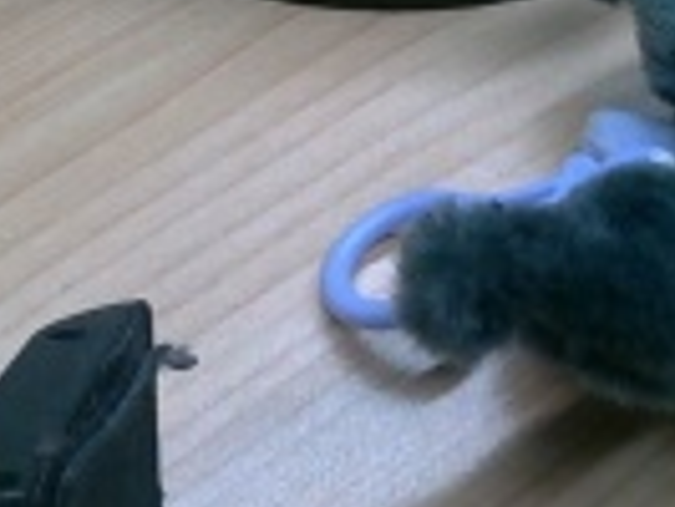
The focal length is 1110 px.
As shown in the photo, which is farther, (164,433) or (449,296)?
(164,433)

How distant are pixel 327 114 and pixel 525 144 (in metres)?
0.035

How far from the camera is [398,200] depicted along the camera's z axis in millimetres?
179

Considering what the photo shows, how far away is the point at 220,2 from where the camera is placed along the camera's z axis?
8.49 inches

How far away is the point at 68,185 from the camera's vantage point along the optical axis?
18.7 cm

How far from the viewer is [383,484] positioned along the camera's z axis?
15.0 cm

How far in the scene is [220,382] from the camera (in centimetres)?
16.1

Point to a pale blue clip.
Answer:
[383,235]

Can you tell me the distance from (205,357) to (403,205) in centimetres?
4.1

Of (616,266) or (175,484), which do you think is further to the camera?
(175,484)

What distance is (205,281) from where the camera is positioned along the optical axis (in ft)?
0.568

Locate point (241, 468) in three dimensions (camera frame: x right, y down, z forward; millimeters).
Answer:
(-13, 30, 152)

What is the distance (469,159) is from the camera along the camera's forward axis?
0.620 ft

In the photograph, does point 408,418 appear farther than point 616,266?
Yes

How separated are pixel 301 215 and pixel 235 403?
37 mm

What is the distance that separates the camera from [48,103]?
19.9 centimetres

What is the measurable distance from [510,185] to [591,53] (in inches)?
1.45

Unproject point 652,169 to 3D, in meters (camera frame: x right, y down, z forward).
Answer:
(0.039, -0.010, 0.138)
